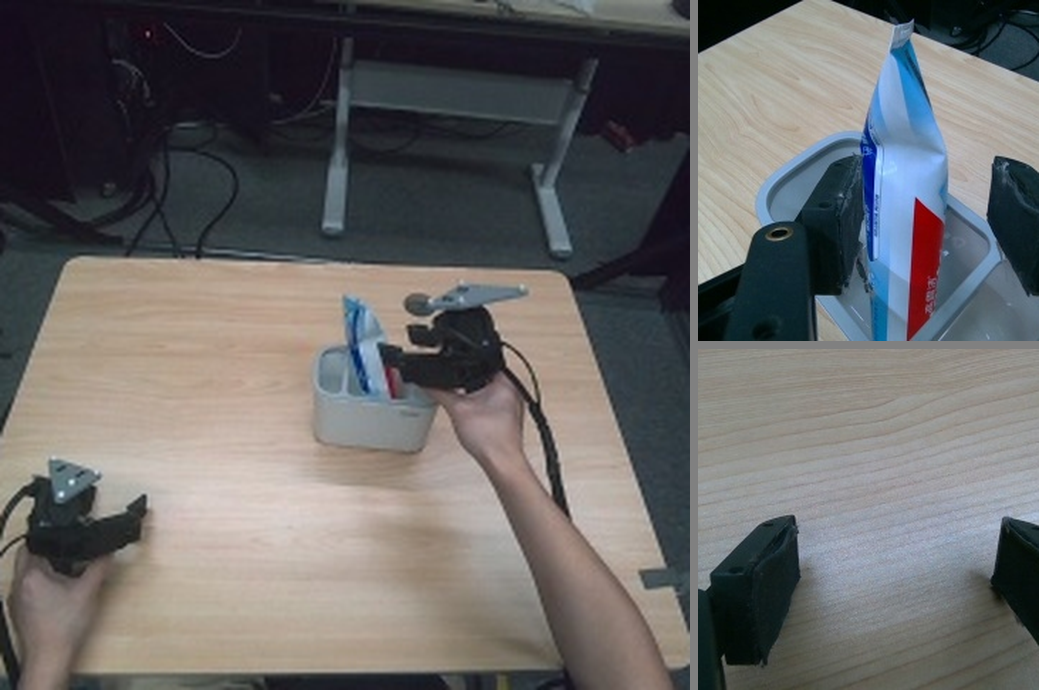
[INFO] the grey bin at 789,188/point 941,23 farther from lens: Point 941,23.
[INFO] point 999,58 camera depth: 56.2 inches.
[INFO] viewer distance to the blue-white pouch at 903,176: 5.2 inches.
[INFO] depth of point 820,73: 16.5 inches.
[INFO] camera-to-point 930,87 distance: 14.7 inches.
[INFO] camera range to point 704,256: 11.0 inches.
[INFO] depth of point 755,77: 17.0 inches.
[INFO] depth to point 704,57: 18.8 inches.
